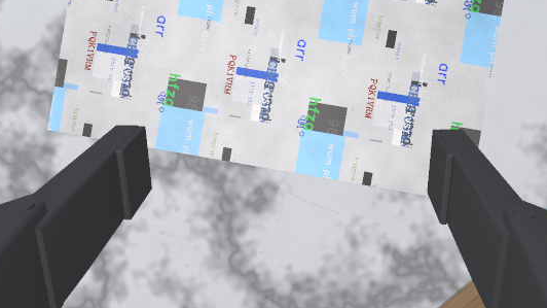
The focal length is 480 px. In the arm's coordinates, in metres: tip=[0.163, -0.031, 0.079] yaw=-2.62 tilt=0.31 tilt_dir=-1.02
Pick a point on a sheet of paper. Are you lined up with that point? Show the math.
Sheet of paper: at (282, 12)
Where the gripper would land: (307, 123)
Offset right in the image: about -0.018 m
Offset up in the image: about 0.076 m
Image right, in the arm's axes = (cos(yaw), sin(yaw)) = (cos(-2.62), sin(-2.62)) = (-0.867, -0.498)
Image up, in the arm's axes = (-sin(yaw), cos(yaw)) = (0.498, -0.867)
Move = offset right * image right + offset up * image up = -0.018 * (-0.867, -0.498) + 0.076 * (0.498, -0.867) = (0.053, -0.057) m
Goal = tip + move = (0.163, -0.031) + (0.053, -0.057) = (0.216, -0.088) m
Length of the move = sqrt(0.053^2 + (-0.057)^2) = 0.078 m
Lined up (within 0.02 m)? 0.078 >= 0.02, so no
